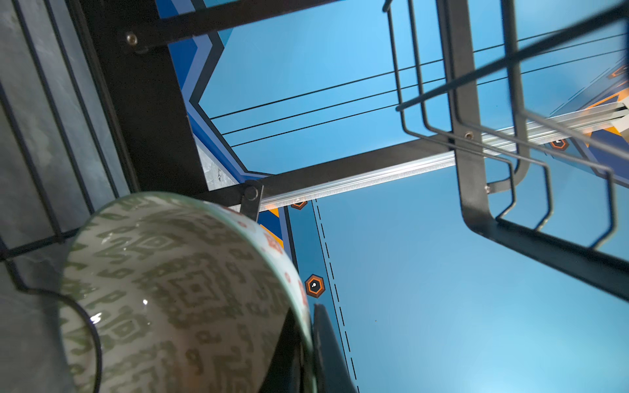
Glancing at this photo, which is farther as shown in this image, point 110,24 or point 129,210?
point 110,24

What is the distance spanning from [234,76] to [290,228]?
1.178 feet

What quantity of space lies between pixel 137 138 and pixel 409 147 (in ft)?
0.574

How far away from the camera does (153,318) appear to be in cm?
12.4

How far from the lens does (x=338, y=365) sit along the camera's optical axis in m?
0.063

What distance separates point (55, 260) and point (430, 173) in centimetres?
64.2

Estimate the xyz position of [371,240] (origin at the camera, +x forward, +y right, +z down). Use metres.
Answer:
(0.526, 0.151, 0.108)

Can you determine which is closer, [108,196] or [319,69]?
[108,196]

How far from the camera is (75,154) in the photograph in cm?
13.4

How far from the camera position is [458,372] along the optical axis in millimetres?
431

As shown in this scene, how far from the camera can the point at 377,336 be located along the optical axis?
46.0cm

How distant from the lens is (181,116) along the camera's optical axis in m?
0.137

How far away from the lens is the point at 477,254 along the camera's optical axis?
1.632 ft

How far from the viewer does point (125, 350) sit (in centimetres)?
11.5

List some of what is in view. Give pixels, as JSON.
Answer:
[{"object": "grey-green patterned bowl", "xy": [170, 289]}]

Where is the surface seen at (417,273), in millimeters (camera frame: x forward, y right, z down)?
(494, 246, 171)

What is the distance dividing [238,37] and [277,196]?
0.186m

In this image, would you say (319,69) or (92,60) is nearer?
(92,60)
